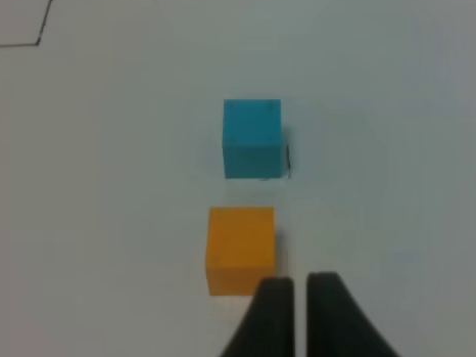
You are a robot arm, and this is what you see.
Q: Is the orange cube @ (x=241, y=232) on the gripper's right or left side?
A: Left
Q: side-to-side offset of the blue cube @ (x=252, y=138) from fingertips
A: Left 8 mm
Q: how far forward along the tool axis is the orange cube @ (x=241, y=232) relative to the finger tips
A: 225 mm
